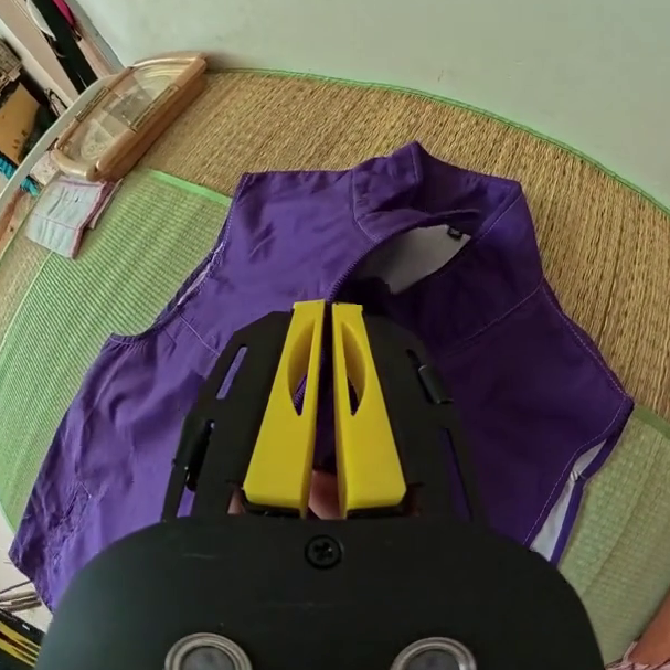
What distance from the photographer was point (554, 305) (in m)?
0.244

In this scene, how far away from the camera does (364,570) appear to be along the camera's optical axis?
0.146 feet

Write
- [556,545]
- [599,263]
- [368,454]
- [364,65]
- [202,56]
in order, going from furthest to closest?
[202,56], [364,65], [599,263], [556,545], [368,454]

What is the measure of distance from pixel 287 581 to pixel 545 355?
27.8cm

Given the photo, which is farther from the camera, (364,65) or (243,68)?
(243,68)

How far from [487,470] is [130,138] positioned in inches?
26.53

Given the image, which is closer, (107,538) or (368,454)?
(368,454)

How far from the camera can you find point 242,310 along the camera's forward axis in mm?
310

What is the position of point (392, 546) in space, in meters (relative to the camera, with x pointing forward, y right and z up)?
(0.048, 0.010, -0.038)

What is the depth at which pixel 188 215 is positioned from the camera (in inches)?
14.60

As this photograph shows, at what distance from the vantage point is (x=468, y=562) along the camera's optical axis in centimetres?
4.5

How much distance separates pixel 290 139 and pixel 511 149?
29.2cm

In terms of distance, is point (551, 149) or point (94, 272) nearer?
point (551, 149)

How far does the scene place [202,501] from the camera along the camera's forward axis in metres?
0.057

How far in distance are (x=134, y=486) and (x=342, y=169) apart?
1.458 ft

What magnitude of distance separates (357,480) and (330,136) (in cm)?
41.6

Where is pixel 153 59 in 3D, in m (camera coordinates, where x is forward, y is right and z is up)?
(0.469, -0.429, 0.645)

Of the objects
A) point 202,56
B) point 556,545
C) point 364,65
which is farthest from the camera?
point 202,56

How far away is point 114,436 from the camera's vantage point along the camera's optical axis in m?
0.296

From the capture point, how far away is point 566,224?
0.270 m

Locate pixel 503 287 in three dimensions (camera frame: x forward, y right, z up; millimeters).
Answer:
(256, 154, 41)

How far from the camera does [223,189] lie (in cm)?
37.2

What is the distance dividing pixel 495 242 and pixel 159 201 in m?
0.452
